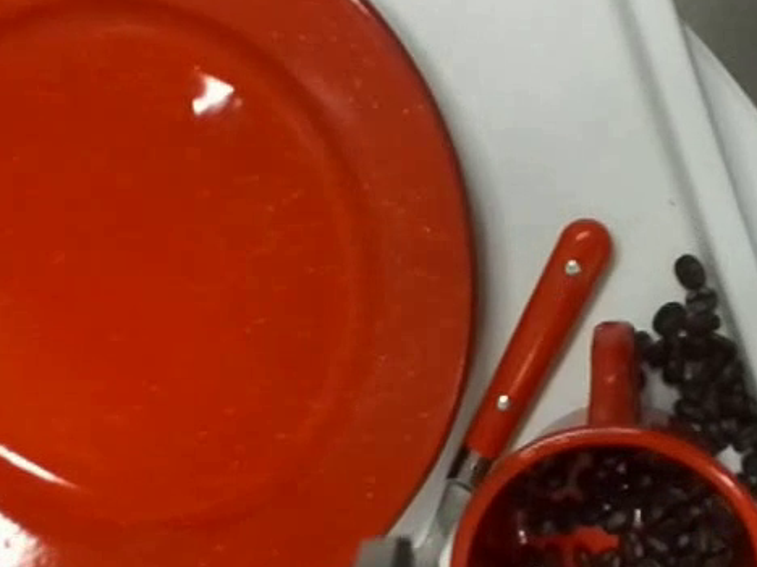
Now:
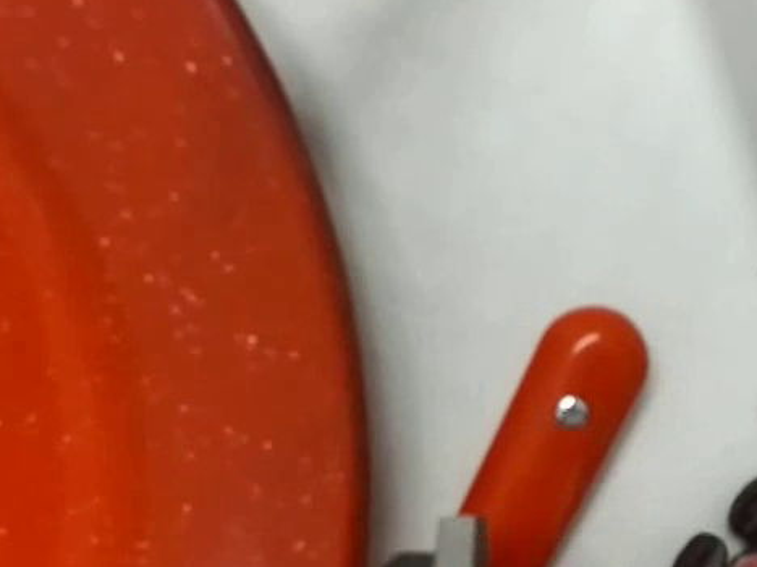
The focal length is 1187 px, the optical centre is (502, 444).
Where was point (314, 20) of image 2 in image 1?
[462, 81]
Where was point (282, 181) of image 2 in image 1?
[443, 159]
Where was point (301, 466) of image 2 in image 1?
[448, 288]
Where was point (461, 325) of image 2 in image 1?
[527, 227]
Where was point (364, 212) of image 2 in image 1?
[483, 172]
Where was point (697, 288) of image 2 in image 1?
[641, 210]
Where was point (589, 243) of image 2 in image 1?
[589, 187]
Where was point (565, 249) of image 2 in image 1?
[577, 190]
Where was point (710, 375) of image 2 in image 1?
[645, 251]
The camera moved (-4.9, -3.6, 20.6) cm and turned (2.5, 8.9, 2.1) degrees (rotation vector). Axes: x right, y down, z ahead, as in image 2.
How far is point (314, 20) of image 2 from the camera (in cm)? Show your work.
Same point in image 1: (462, 81)
Lens distortion: small
With the camera's turn undone = (462, 81) rotated by (-2.5, -8.9, -2.1) degrees = (264, 136)
Parallax in y = 136 - 20 = 116 px
Pixels from centre = 136 - 444 = -308 px
Depth = (focal length * move down - pixels from centre * move ahead) / parallax = (1187 * (-3.6) - (-308) * 20.6) / 116 = (-4273.2 - (-6344.8)) / 116 = 2071.6 / 116 = 17.9 cm
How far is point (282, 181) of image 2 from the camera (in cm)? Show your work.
Same point in image 1: (443, 159)
Lens distortion: small
With the camera's turn undone = (443, 159) rotated by (-2.5, -8.9, -2.1) degrees = (247, 214)
Parallax in x = 247 - 282 = -35 px
Pixels from centre = 247 - 502 = -255 px
Depth = (focal length * move right - pixels from centre * move ahead) / parallax = (1187 * (-4.9) - (-255) * 20.6) / (-35) = (-5816.3 - (-5253)) / (-35) = -563.3 / (-35) = 16.1 cm
